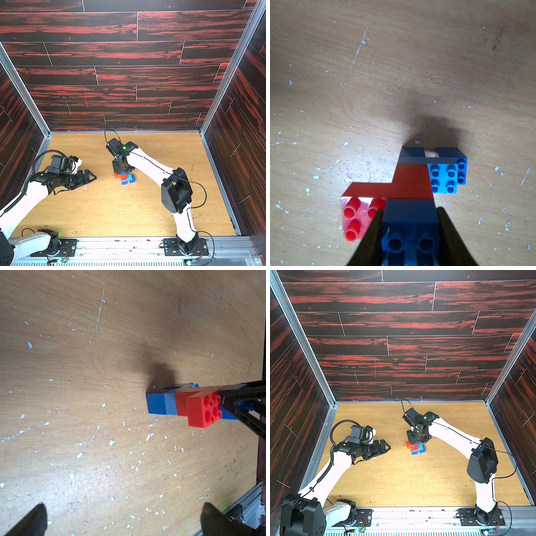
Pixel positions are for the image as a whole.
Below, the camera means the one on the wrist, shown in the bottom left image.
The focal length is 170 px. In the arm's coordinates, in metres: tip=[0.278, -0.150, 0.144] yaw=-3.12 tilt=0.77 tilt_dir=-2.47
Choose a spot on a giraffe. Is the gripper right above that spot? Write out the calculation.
Giraffe: pixel (187, 407)
Going straight down, the gripper lands at: (48, 456)
Error right in the image ~ 0.133 m
Error up in the image ~ 0.054 m
Image right, in the arm's axes = (cos(yaw), sin(yaw)) = (cos(-3.12), sin(-3.12)) = (-1.000, -0.022)
Image up, in the arm's axes = (-sin(yaw), cos(yaw)) = (0.022, -1.000)
Move = error right * image right + error up * image up = 0.133 * (-1.000, -0.022) + 0.054 * (0.022, -1.000) = (-0.132, -0.057) m
Goal = tip + move = (0.278, -0.150) + (-0.132, -0.057) = (0.146, -0.207) m
Distance to move = sqrt((-0.132)**2 + (-0.057)**2) = 0.144 m
Lined up (within 0.02 m)? 0.144 >= 0.02, so no
